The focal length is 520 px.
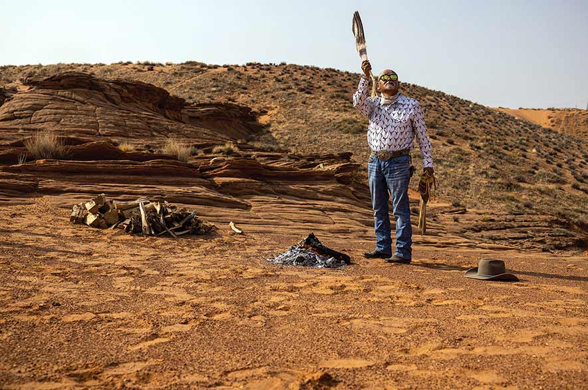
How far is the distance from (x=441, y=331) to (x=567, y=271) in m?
3.67

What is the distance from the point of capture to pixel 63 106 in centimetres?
1639

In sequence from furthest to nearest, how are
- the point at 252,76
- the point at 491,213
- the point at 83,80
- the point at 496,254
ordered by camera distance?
the point at 252,76
the point at 83,80
the point at 491,213
the point at 496,254

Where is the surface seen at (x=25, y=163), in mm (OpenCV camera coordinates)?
(-5730, -674, 11000)

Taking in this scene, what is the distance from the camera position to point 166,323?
3660mm

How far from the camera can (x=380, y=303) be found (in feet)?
14.2

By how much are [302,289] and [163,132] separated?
1353 centimetres

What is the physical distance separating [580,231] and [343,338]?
554 inches

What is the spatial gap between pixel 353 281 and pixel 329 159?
11361mm

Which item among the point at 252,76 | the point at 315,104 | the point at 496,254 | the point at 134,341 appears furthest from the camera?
the point at 252,76

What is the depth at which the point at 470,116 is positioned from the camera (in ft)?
129

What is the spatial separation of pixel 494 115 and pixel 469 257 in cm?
3889

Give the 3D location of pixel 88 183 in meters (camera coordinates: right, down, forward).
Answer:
(-4.16, -0.24, 10.45)

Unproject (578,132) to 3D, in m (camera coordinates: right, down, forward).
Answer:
(33.32, -7.37, 60.38)

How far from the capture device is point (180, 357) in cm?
297

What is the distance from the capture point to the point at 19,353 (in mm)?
2955

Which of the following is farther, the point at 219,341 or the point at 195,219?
the point at 195,219

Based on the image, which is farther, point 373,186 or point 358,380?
point 373,186

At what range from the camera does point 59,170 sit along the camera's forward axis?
34.8 ft

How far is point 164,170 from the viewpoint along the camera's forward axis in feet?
37.5

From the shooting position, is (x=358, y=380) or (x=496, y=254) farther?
(x=496, y=254)

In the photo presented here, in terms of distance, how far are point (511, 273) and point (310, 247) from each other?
238cm

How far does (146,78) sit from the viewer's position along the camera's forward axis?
39594 mm
